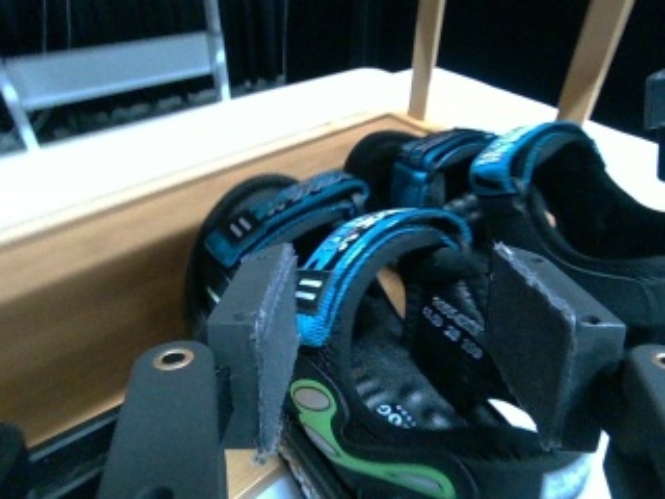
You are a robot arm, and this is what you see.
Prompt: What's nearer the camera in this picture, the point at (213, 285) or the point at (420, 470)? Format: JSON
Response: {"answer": "point at (420, 470)"}

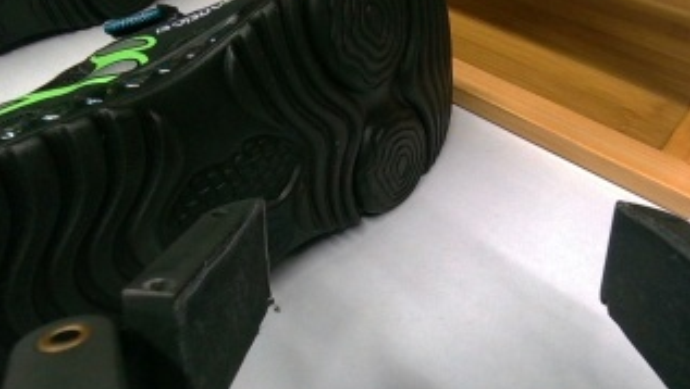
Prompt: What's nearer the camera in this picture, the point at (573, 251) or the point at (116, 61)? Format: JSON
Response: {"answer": "point at (116, 61)"}

